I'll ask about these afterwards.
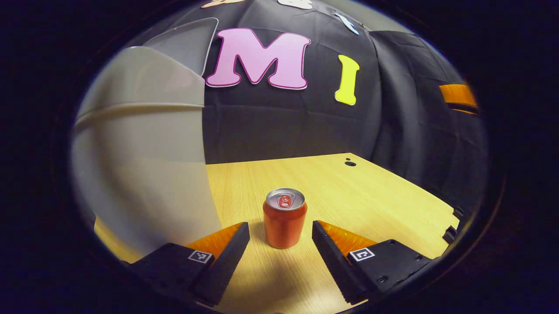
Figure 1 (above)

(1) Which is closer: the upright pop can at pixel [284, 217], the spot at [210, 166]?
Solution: The upright pop can at pixel [284, 217].
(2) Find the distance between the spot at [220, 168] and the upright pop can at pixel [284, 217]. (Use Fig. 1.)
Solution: ~16.2 inches.
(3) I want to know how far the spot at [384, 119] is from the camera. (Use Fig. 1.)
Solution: ~25.9 inches.
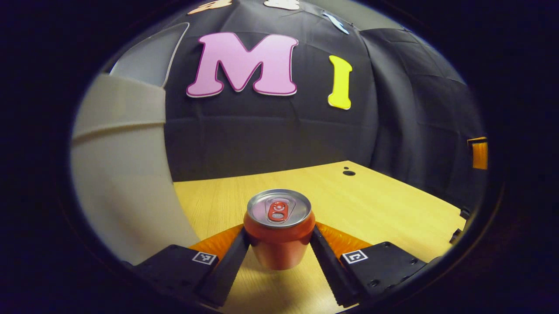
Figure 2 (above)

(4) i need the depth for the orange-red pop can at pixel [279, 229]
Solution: ~3.7 inches.
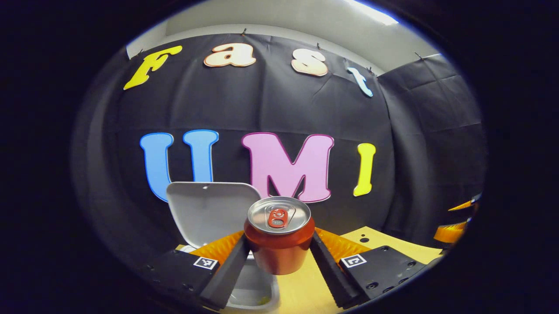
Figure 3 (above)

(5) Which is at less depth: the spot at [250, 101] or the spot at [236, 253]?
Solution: The spot at [236, 253].
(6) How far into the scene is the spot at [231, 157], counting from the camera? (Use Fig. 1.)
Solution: ~21.6 inches.
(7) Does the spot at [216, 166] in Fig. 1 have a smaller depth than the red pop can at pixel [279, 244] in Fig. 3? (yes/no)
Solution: No.
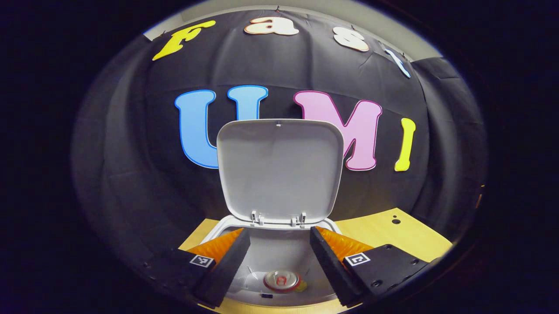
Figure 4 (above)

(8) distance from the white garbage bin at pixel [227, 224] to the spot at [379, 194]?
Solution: ~27.3 inches.
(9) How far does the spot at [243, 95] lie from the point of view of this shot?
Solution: ~15.5 inches.
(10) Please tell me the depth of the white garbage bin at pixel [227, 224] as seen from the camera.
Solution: ~8.4 inches.
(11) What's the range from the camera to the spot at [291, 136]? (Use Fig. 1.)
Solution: ~22.7 inches.
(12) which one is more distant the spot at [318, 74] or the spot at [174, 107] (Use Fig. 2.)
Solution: The spot at [318, 74].
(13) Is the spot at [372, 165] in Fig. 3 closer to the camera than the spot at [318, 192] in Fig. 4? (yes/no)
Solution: No.
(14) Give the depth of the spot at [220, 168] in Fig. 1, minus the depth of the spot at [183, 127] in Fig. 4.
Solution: 4.7 inches.
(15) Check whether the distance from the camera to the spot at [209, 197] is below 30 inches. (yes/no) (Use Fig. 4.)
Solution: Yes.
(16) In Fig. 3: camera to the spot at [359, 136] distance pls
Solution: ~23.1 inches.
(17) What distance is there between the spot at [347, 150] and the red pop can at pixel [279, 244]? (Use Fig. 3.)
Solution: ~23.0 inches.
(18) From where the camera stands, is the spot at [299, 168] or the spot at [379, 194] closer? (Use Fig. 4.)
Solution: The spot at [299, 168].
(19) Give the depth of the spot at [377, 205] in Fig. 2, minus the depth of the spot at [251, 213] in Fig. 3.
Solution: 8.3 inches.
